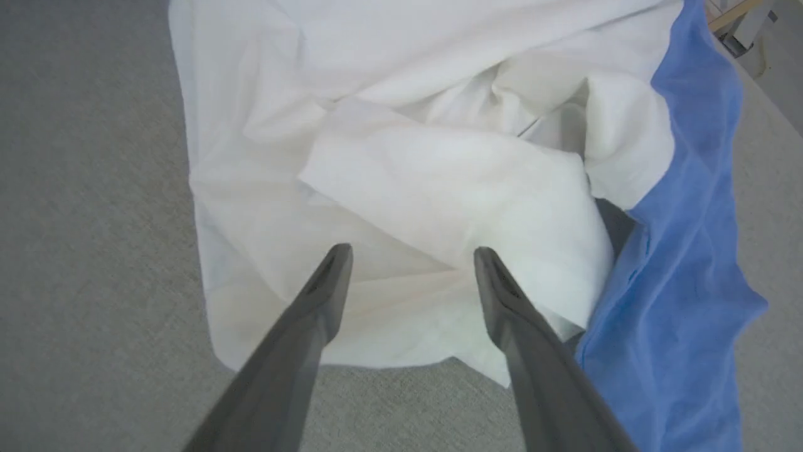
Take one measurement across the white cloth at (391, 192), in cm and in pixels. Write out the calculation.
True span ≈ 17.6 cm
Endpoints: (193, 192), (645, 192)
Span in the image = 645 - 193 = 452 px
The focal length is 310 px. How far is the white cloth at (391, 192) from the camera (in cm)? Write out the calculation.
Depth = focal length * true span / span in the image = 310 * 17.6 / 452 = 12.1 cm
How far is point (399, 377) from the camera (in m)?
0.144
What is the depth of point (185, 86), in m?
0.138
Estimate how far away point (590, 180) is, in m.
0.125
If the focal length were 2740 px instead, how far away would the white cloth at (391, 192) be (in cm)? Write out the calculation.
Depth = focal length * true span / span in the image = 2740 * 17.6 / 452 = 106.7 cm
